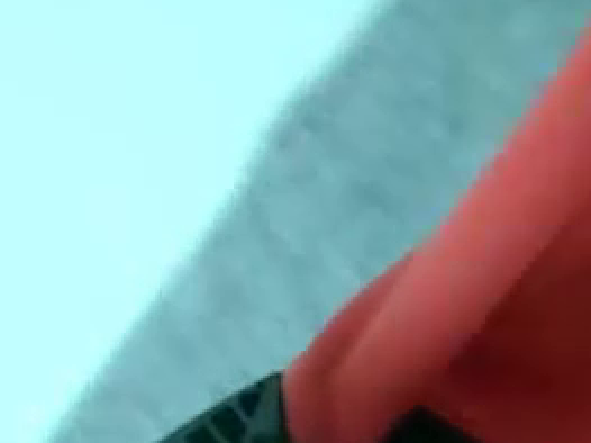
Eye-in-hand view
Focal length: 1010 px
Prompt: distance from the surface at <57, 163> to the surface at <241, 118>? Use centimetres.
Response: ~7.4 cm

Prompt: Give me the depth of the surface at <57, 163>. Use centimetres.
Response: It's about 38.1 cm away.

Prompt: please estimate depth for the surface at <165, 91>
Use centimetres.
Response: Looks like 36.5 cm.

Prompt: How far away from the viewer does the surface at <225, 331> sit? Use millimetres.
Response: 364 mm, roughly.

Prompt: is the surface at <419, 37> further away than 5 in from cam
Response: yes

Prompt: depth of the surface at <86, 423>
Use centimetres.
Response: Around 41.3 cm.

